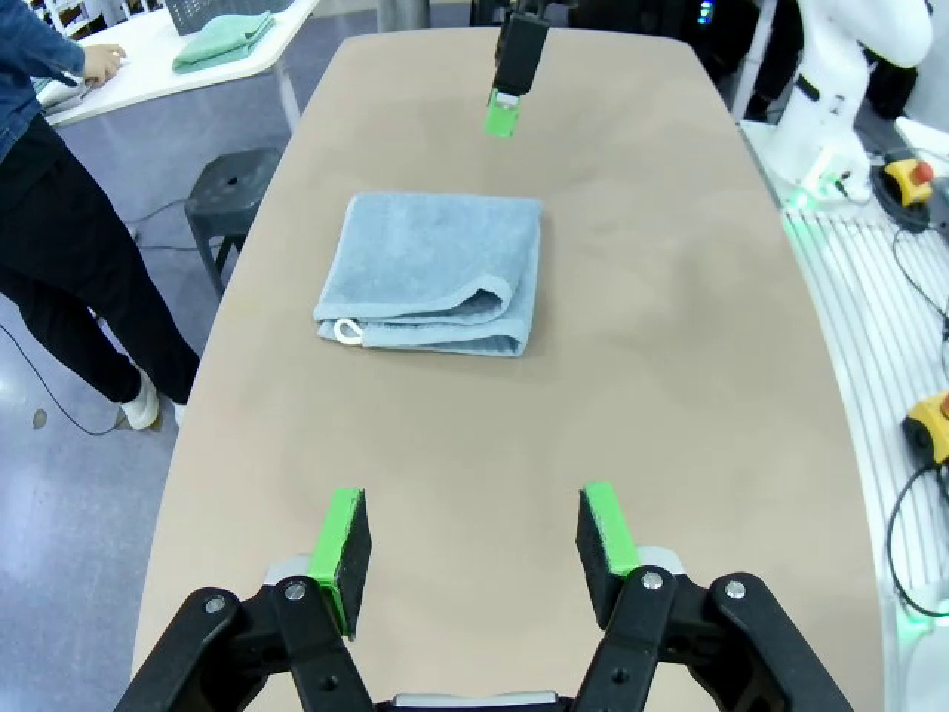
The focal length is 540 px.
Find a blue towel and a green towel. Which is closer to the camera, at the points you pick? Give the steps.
Blue towel: pixel (433, 273), depth ~ 50.1 cm
Green towel: pixel (226, 40), depth ~ 78.9 cm
Depths: 50.1 < 78.9
Closer to the camera: blue towel
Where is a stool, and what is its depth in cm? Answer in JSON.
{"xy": [223, 203], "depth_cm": 128.0}
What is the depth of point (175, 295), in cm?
167.3
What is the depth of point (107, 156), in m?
2.216
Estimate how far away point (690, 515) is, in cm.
37.4
